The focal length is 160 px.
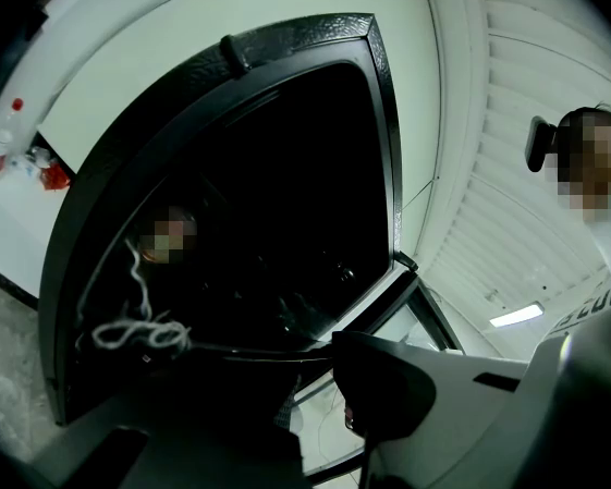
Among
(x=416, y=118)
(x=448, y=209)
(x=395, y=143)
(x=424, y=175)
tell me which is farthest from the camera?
(x=448, y=209)

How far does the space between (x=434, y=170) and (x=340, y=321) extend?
6.095 feet

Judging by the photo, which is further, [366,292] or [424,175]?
[424,175]

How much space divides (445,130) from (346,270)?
66.56 inches

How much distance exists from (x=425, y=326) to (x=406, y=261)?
0.149 m

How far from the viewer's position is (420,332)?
0.900 feet

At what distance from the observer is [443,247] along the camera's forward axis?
88.11 inches

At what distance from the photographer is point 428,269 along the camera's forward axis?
113.23 inches

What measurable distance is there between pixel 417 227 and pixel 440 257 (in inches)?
45.26

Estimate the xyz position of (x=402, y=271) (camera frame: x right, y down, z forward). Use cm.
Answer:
(19.2, 5.3, 29.2)

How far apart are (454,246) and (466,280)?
0.721 metres

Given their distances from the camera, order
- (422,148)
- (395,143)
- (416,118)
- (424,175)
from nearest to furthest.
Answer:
(395,143)
(416,118)
(422,148)
(424,175)

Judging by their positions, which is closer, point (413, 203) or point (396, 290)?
point (396, 290)

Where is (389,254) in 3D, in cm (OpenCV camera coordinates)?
(13.9, 1.5, 25.2)

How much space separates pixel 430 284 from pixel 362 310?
387.9cm

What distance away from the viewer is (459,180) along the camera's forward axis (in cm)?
128.2

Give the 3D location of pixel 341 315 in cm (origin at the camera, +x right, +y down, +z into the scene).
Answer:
(7.0, 13.9, 30.1)

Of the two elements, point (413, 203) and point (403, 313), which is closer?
point (403, 313)

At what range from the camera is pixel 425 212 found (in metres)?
1.790

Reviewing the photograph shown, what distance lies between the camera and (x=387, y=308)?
0.842 feet

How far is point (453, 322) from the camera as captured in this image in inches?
91.06

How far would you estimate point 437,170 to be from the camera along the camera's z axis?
4.326ft

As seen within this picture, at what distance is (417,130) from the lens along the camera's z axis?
2.927 ft
